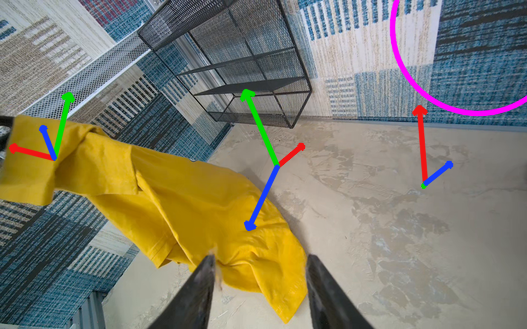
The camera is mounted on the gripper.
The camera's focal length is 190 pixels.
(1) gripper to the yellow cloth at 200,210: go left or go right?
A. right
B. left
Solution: B. left
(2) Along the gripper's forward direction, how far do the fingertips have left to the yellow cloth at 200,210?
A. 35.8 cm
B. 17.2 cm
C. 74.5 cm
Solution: B. 17.2 cm
